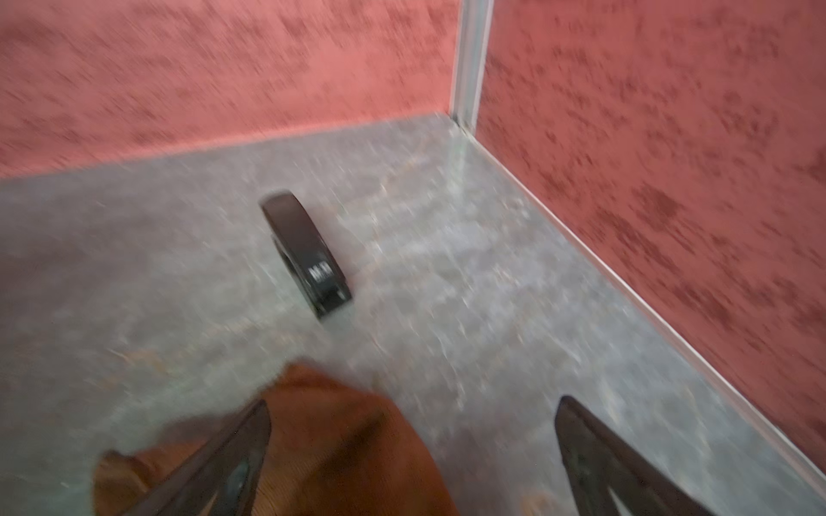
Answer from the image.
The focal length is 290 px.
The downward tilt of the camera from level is 46 deg.
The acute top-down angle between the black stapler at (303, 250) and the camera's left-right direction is 54 deg.
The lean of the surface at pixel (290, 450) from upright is 80 deg.
